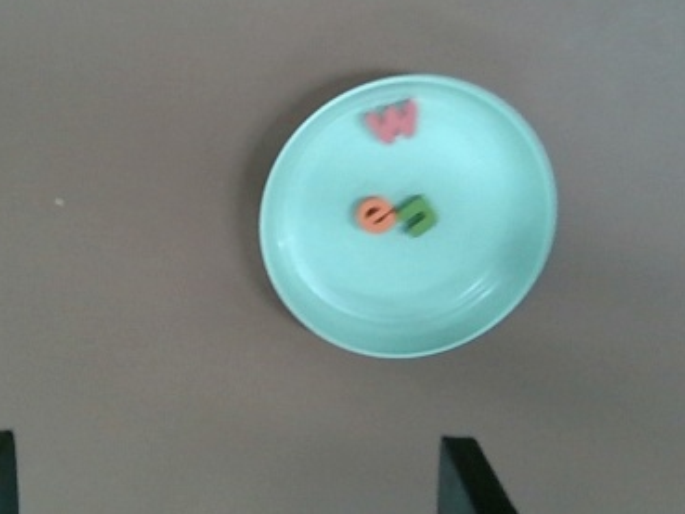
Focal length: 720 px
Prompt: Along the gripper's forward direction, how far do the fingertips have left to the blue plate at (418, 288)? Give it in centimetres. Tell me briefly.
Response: 34.6 centimeters more.

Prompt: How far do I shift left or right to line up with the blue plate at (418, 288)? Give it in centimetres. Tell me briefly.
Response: 11.2 centimeters to the right.

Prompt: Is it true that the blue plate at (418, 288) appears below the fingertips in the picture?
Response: No.

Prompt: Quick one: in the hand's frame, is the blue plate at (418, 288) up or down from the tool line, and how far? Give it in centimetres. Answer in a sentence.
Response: It's 5.1 centimeters down in the gripper's frame.

